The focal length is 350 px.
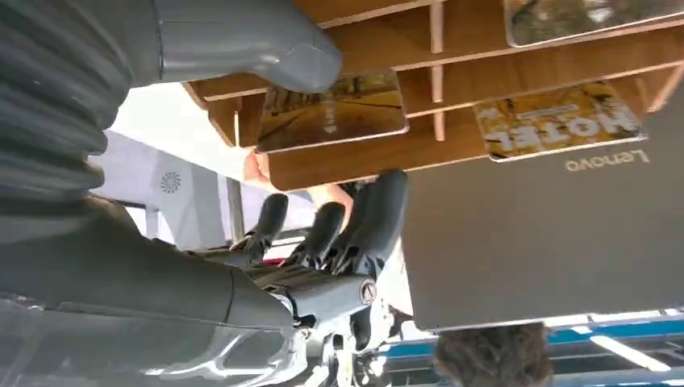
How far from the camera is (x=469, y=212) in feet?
0.978

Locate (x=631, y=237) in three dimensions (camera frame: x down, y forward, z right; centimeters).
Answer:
(3.1, 26.2, 21.9)

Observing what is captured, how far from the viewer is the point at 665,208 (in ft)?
0.868

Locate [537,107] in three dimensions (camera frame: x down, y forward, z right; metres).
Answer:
(-0.038, 0.149, 0.084)

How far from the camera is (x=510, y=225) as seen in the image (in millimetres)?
286

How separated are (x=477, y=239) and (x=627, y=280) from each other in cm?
10.5

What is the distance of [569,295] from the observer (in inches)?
10.05

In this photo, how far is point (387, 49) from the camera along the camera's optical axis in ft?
0.427

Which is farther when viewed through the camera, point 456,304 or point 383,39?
point 456,304

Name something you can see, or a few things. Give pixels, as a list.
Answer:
- card (332, 110)

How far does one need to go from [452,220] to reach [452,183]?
36 mm

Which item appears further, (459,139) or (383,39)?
(459,139)

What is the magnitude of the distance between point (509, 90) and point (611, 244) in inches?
7.66

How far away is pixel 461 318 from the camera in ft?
0.869

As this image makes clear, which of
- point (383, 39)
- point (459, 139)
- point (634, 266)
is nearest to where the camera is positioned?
point (383, 39)

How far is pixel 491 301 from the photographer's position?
0.265 m

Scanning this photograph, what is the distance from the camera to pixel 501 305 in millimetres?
263

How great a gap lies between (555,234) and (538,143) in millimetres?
171
